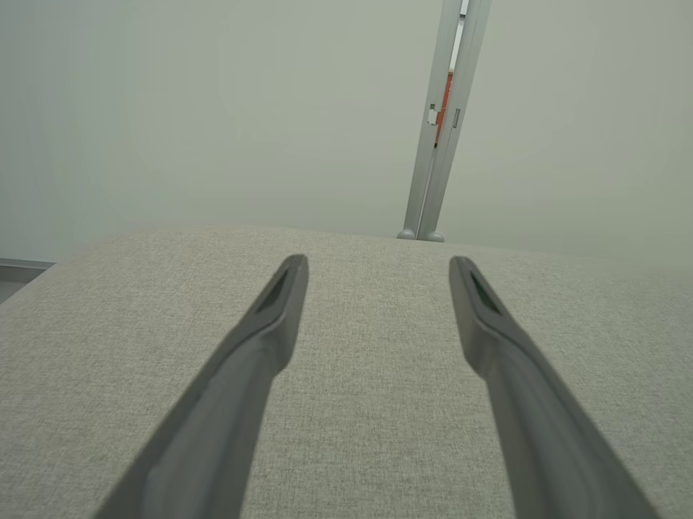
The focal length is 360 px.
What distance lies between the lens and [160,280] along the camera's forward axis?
1.111 ft

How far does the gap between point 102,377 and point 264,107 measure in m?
0.553

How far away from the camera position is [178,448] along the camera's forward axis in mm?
56

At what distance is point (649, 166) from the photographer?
2.219ft

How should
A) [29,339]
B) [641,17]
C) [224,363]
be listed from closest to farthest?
[224,363], [29,339], [641,17]

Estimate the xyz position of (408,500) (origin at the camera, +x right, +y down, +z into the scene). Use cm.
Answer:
(3.3, 13.0, 18.9)

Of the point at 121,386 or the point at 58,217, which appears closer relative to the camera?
the point at 121,386

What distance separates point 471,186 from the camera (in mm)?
719

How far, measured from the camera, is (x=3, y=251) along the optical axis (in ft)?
2.729

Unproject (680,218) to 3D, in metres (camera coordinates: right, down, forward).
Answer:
(0.754, -0.091, 0.729)

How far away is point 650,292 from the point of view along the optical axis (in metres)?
0.387

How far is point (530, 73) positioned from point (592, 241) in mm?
410

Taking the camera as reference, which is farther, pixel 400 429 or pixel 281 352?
pixel 400 429

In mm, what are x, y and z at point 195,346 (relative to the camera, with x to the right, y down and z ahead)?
(-111, 65, 269)

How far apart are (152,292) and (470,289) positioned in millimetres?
312

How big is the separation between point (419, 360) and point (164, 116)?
2.192 ft

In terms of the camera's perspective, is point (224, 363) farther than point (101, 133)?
No

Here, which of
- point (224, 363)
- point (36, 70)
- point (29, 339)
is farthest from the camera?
point (36, 70)

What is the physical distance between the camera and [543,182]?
705mm

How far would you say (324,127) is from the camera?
67.3cm

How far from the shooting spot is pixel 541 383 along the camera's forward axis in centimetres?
6.6

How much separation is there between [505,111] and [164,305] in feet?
2.137
